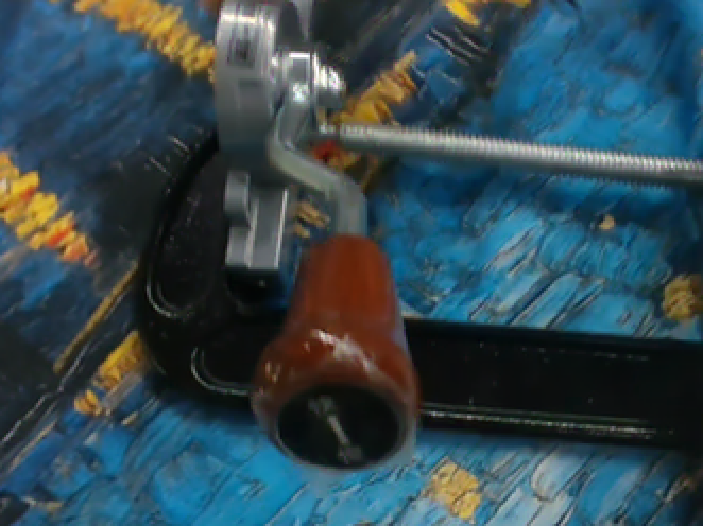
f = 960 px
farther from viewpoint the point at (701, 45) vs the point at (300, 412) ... point at (701, 45)
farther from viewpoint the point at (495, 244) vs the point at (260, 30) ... point at (495, 244)
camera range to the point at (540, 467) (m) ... 0.390
